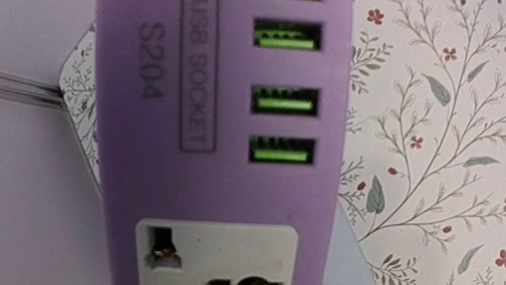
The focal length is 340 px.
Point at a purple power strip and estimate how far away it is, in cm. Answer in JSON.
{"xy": [180, 62], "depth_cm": 6.1}
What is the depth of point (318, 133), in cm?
6.2
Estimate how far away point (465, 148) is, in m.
0.232
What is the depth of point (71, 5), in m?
0.459
